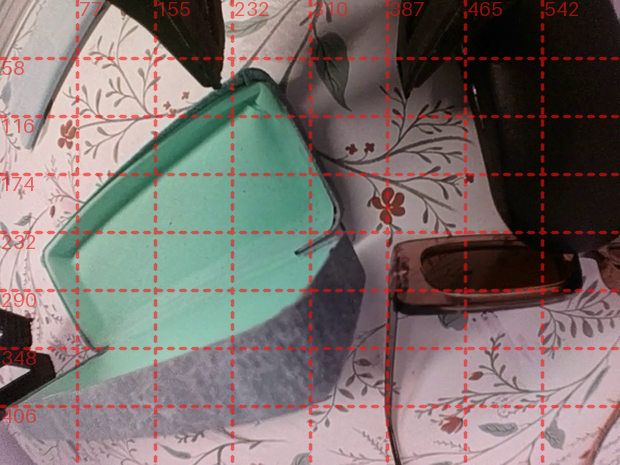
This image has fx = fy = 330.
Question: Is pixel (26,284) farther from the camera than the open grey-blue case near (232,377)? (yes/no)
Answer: yes

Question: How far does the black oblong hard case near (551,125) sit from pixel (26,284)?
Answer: 30.8 cm

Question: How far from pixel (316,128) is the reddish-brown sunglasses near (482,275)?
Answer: 7.8 cm

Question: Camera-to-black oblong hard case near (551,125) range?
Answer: 7.3 cm

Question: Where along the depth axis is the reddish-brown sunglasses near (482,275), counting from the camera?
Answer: 8.7 cm

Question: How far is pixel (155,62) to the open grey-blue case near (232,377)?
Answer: 14.5 cm

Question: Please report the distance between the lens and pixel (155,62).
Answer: 12.8 cm

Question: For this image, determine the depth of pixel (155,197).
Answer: 13.8 cm

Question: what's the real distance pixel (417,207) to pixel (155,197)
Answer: 11.2 cm

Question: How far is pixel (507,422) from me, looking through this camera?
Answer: 12.7 cm

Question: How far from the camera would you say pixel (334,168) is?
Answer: 12.2 cm

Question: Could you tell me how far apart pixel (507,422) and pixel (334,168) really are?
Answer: 14.8 cm

